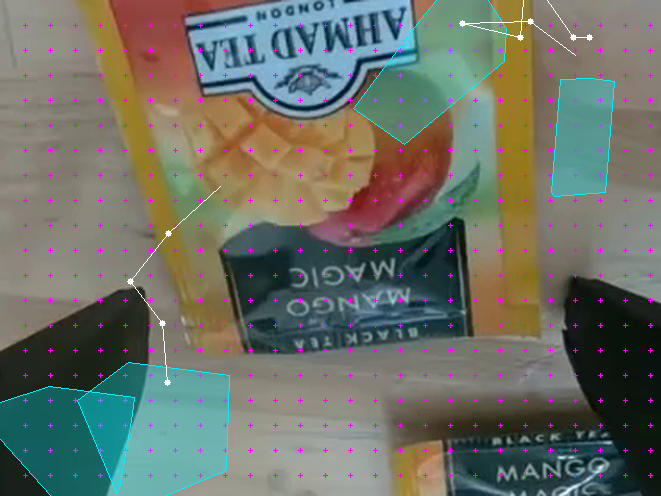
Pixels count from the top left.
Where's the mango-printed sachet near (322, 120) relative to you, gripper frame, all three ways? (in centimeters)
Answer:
Left 0.7 cm, up 3.7 cm and back 1.3 cm
